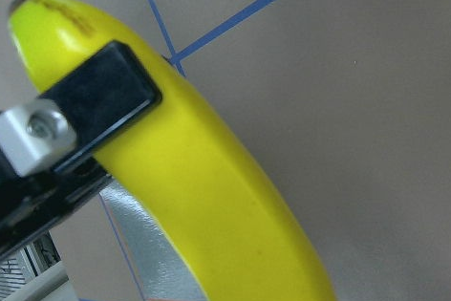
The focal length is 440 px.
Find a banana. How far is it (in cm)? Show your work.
Location: (222, 212)
Endpoints: (138, 199), (230, 130)
Size in pixels = √((230 − 138)² + (199 − 130)²) = 115 px
True size ≈ 3.4 cm
Depth = focal length × true size ÷ size in pixels = 440 × 3.4 ÷ 115 = 13.0 cm
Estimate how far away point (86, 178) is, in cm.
15.5
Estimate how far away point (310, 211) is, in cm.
50.2
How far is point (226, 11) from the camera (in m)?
0.50
